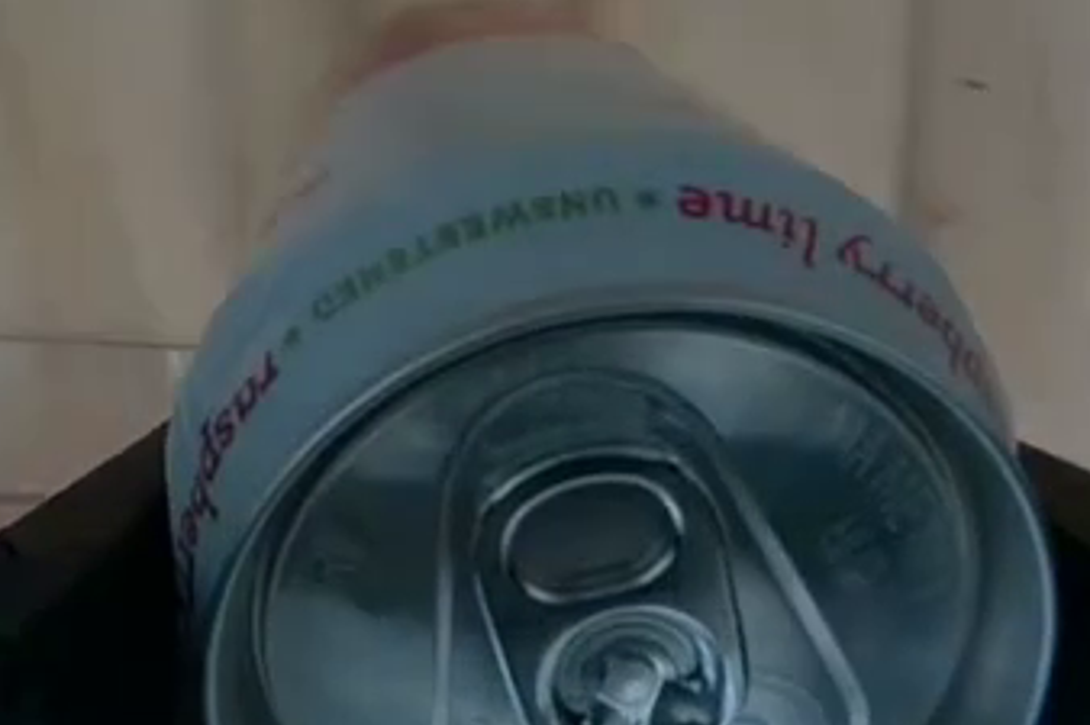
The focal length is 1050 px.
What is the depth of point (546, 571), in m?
0.077
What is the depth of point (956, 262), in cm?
26.2
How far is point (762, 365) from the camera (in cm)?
7.4
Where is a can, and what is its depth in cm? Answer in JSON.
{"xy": [614, 555], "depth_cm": 7.6}
